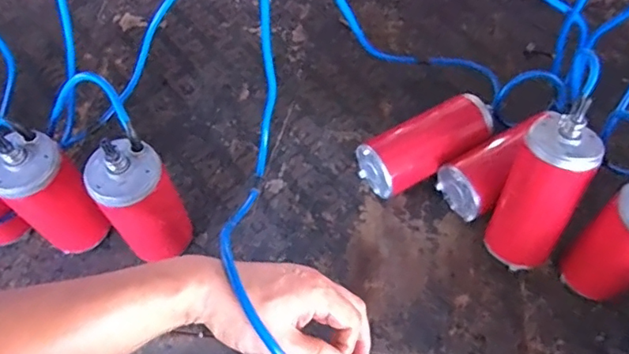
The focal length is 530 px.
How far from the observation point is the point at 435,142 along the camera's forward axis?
0.66 metres

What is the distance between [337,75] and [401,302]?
1.145 feet

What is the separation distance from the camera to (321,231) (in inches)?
26.56

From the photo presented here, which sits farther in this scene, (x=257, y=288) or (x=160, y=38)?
(x=160, y=38)

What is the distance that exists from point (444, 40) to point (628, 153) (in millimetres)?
308

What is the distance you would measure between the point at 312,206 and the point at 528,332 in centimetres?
30.0

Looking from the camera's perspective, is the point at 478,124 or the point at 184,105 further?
the point at 184,105

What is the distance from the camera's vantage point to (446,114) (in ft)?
2.21

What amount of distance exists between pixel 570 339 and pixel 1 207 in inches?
25.81

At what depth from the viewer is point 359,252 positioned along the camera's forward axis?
0.66 meters

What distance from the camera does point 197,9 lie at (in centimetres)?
84.5

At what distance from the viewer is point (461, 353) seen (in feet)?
1.95

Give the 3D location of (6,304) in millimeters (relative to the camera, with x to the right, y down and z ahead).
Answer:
(-200, 83, 343)

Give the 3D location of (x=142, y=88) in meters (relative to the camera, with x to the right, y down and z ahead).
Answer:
(-0.245, -0.126, 0.751)

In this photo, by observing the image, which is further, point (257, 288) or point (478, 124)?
point (478, 124)

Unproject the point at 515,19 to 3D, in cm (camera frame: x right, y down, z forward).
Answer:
(32.1, -25.2, 84.1)

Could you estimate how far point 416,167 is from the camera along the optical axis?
658 millimetres

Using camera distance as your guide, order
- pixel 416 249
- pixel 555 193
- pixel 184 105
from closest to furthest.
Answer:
1. pixel 555 193
2. pixel 416 249
3. pixel 184 105

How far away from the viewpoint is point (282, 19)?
0.84 meters

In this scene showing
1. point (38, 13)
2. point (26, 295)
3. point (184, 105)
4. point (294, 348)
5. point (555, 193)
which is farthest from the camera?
point (38, 13)

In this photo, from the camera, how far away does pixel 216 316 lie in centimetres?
38.6

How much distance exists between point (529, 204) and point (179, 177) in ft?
1.44

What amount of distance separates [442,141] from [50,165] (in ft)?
1.47
